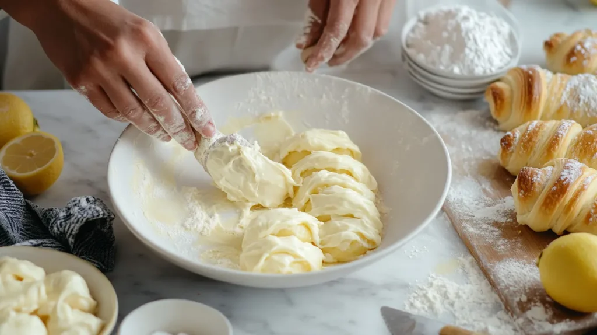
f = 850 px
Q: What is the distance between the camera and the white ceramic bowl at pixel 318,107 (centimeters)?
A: Approximately 90.4 centimeters.
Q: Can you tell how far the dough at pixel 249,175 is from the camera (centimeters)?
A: Approximately 79.3 centimeters.
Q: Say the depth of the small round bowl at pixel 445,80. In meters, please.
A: Approximately 0.980 meters.
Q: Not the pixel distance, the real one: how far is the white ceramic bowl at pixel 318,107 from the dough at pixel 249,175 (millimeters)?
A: Approximately 148 millimeters.
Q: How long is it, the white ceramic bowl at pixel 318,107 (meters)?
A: Approximately 0.336 meters.
